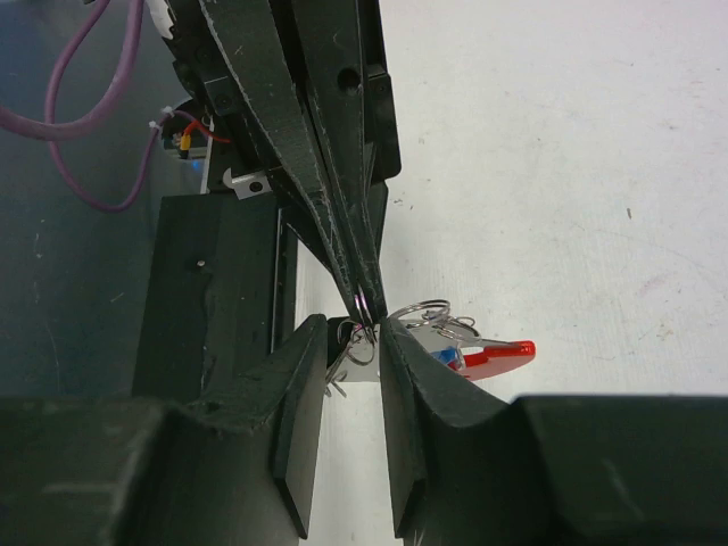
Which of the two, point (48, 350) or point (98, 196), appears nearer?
point (48, 350)

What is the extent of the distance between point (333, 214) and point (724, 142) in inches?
20.90

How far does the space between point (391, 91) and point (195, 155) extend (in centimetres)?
41.0

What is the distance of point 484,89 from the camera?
53.4 cm

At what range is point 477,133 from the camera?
51.1cm

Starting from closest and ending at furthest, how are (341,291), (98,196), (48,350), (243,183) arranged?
(341,291), (243,183), (48,350), (98,196)

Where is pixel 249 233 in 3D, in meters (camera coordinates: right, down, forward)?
(-0.122, -0.041, 0.488)

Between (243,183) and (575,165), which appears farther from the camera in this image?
(575,165)

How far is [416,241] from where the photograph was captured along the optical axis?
1.534 feet

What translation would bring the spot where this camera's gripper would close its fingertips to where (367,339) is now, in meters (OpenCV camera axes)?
(0.005, 0.007, 0.017)

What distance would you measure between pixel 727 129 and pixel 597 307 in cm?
26.5

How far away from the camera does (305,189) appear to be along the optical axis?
0.153 metres

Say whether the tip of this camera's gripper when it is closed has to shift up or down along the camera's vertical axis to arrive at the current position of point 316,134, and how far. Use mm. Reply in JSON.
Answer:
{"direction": "up", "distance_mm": 66}

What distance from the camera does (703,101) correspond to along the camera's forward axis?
50.1cm

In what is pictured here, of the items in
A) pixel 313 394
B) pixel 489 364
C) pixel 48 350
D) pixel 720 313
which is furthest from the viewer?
pixel 48 350

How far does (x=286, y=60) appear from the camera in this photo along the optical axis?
15.2 cm

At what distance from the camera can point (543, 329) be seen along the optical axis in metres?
0.423

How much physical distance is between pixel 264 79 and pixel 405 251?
0.329 meters

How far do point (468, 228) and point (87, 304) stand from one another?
1.349 ft

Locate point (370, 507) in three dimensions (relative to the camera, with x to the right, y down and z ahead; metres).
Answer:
(0.007, 0.202, 0.380)

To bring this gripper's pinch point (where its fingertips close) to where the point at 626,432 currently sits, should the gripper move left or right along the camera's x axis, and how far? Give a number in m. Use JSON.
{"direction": "right", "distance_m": 0.022}

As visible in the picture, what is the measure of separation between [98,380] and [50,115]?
0.363 m

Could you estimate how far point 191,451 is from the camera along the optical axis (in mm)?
38

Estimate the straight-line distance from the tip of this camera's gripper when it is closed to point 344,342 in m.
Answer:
0.020

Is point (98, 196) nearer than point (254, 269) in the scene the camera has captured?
No

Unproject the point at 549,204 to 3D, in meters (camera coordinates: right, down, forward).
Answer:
(0.199, -0.071, 0.471)

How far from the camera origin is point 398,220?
1.568ft
